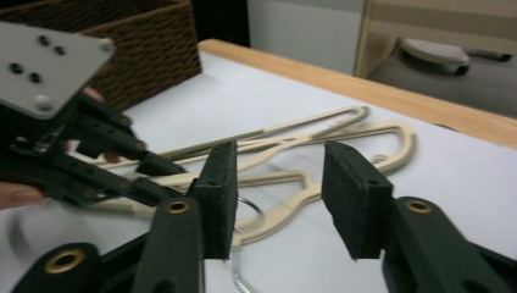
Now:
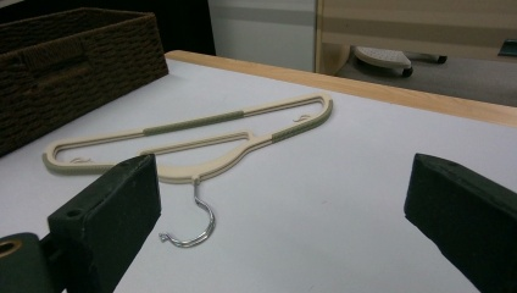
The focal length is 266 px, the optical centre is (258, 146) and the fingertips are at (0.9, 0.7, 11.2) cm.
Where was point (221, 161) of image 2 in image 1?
[271, 219]
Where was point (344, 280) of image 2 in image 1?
out of view
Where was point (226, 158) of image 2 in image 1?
[278, 214]
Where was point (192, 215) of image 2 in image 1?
out of view
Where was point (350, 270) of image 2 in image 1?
out of view
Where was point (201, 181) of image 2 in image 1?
[242, 245]
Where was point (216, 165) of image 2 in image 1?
[265, 225]
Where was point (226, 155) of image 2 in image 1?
[277, 209]
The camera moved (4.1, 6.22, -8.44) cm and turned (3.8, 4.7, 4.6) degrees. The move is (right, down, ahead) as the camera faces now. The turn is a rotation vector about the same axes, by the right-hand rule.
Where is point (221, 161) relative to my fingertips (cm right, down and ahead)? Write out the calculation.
Same point in image 1: (271, 219)
Lens distortion: small
With the camera's turn undone = (271, 219) rotated by (-3.8, -4.7, -4.6) degrees = (256, 238)
Disparity in y = 238 - 161 = 77 px
Pixels from centre = 238 - 146 = 92 px
Depth = (focal length · move down - pixels from centre · move ahead) / disparity = (266 · 6.22 - 92 · (-8.44)) / 77 = (1654.52 - (-776.48)) / 77 = 2431 / 77 = 31.6 cm
Right of the camera = (x - centre x) · depth / focal length = (221 - 258) · 31.6 / 266 = -4.4 cm
Down from the camera = (y - centre y) · depth / focal length = (161 - 146) · 31.6 / 266 = 1.8 cm
From the fingertips = (right, down, depth) - fingertips = (-4.4, 1.8, 31.6) - (0.9, 0.7, 11.2) = (-5.3, 1.1, 20.4) cm
Would the fingertips close on that exact spot? no
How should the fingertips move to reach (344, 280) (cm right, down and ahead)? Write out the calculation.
Same point in image 1: out of view, so can't triangulate
Depth by eye ≈ 20.5 cm
Right of the camera = (x - centre x) · depth / focal length = (344 - 258) · 20.5 / 266 = 6.6 cm
Down from the camera = (y - centre y) · depth / focal length = (280 - 146) · 20.5 / 266 = 10.3 cm
From the fingertips = (right, down, depth) - fingertips = (6.6, 10.3, 20.5) - (0.9, 0.7, 11.2) = (5.7, 9.6, 9.3) cm
Would the fingertips close on that exact spot? no
